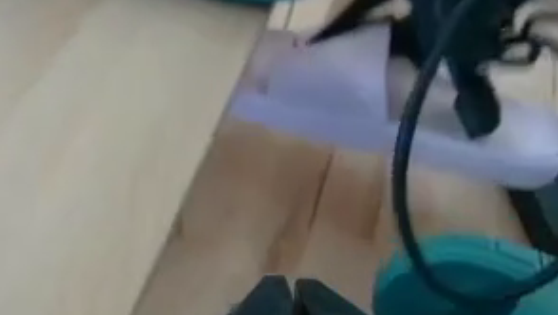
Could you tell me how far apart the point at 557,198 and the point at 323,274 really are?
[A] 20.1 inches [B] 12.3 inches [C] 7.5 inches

C

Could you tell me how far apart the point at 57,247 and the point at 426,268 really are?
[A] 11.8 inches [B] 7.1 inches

B

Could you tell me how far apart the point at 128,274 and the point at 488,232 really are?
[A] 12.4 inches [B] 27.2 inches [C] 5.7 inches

A

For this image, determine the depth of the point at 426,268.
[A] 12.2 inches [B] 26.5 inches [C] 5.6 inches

A

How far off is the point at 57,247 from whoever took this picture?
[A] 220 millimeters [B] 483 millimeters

A

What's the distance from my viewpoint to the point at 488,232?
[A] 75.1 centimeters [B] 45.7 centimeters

B

